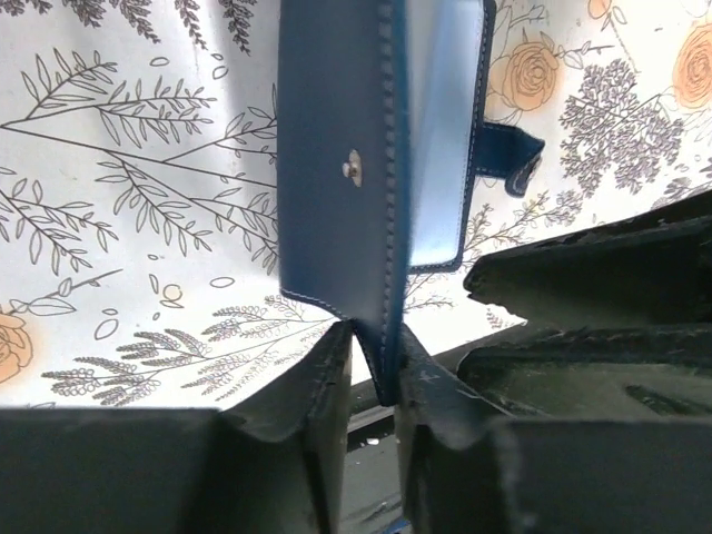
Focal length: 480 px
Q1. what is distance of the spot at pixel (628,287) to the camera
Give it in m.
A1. 0.117 meters

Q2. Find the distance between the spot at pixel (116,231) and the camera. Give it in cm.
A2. 15.1 centimeters

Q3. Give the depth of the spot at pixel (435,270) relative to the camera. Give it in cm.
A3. 19.5 centimeters

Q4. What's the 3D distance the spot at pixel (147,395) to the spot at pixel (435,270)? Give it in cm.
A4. 11.8 centimeters

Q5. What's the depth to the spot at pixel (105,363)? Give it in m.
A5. 0.163 meters

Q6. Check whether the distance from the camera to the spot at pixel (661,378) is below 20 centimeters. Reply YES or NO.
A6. YES

